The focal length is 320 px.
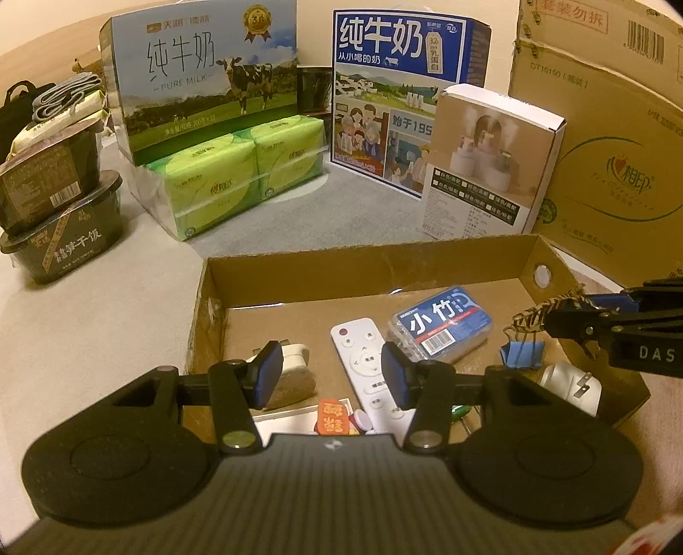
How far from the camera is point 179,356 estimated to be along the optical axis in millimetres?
244

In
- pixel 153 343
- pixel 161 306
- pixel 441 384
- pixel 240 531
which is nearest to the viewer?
pixel 240 531

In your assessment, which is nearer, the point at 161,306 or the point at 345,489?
the point at 345,489

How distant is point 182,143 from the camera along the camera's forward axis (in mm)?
352

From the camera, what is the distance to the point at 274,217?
0.406 metres

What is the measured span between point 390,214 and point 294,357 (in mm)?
274

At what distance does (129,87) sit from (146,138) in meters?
0.071

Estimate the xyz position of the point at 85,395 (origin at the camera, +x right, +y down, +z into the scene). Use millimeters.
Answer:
(-218, 110, 200)

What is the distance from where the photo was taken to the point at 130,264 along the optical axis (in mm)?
330

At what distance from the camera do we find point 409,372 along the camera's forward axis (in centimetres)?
9.9

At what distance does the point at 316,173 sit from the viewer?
0.487 metres

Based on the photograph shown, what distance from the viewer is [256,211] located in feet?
1.363

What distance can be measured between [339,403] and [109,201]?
0.366 meters

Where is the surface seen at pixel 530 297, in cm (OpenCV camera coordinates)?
(21.8, 3.0, 30.4)

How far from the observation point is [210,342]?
0.723 feet

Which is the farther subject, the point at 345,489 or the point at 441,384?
the point at 441,384

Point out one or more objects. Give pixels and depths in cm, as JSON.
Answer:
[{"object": "cow-print milk carton", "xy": [200, 81], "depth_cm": 32.2}]

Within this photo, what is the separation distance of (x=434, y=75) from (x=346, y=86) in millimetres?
152
